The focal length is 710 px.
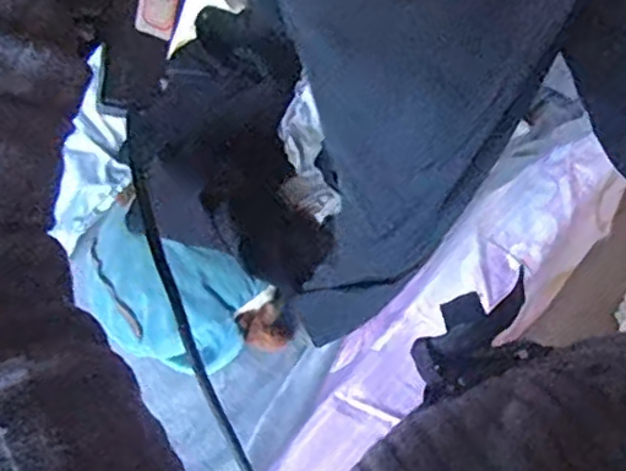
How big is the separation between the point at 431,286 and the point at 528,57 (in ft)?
1.646

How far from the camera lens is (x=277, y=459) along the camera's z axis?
2.963ft

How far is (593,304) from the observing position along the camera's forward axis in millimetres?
1614

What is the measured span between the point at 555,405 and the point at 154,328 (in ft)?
2.380

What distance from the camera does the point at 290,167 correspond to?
3.751 ft

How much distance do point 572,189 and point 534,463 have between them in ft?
3.042

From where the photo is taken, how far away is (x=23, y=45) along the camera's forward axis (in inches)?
7.73

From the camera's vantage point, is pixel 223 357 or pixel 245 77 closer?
pixel 223 357

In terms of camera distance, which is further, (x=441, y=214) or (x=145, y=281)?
(x=145, y=281)

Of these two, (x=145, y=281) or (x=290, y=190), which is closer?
(x=145, y=281)

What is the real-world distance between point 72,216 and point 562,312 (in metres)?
1.095

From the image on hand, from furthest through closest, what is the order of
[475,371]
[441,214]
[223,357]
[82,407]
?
[223,357]
[441,214]
[475,371]
[82,407]

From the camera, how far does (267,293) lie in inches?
39.42

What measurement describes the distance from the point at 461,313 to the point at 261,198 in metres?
0.543

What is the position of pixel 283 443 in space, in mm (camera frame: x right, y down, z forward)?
(-38, 268, 917)

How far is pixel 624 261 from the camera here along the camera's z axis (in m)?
1.603

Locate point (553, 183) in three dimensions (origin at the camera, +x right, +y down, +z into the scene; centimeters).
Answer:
(38.0, -8.2, 112.0)

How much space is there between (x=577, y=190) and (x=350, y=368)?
0.470 m

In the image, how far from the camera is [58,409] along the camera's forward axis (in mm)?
178

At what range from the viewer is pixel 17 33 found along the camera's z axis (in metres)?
0.196

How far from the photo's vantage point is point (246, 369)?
3.272ft

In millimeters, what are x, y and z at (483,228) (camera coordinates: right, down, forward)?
(261, -10, 1084)

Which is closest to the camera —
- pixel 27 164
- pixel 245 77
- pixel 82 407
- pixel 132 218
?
pixel 82 407
